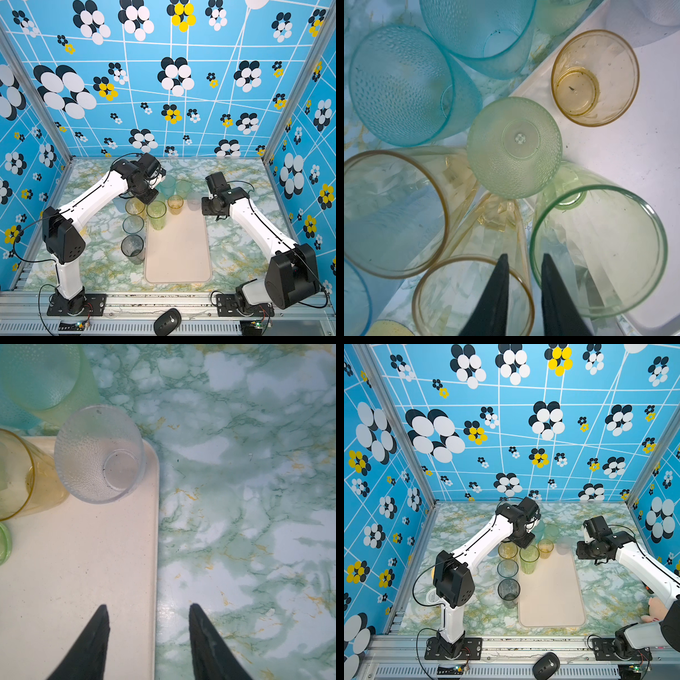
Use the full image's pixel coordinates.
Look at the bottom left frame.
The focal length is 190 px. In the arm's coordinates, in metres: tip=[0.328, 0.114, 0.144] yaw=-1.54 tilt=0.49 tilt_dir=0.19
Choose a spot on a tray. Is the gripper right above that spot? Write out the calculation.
Tray: pixel (53, 577)
Spot straight below the gripper: (153, 556)
Offset right in the image ≈ -0.127 m
Offset up in the image ≈ -0.029 m
Image right, in the arm's axes = (cos(yaw), sin(yaw)) = (cos(-1.54), sin(-1.54)) = (0.031, -1.000)
Image up, in the arm's axes = (-sin(yaw), cos(yaw)) = (1.000, 0.031)
Move = offset right × image right + offset up × image up = -0.127 × (0.031, -1.000) + (-0.029) × (1.000, 0.031) = (-0.033, 0.126) m
New position = tip + move = (0.328, 0.114) + (-0.033, 0.126) = (0.295, 0.240) m
Length of the move = √((-0.033)² + 0.126²) = 0.130 m
Lined up (within 0.02 m)? 0.130 ≥ 0.02, so no
